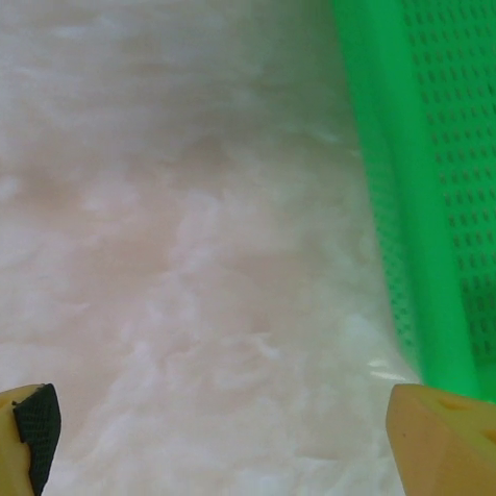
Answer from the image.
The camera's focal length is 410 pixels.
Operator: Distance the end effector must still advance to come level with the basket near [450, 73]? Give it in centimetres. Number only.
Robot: 18.3
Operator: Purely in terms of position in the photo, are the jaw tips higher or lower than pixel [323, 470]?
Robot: Higher.
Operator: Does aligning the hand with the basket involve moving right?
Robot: Yes.
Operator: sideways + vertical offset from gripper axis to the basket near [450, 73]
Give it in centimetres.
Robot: 13.2 to the right, 6.3 up
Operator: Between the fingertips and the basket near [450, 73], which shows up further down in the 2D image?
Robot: The fingertips.
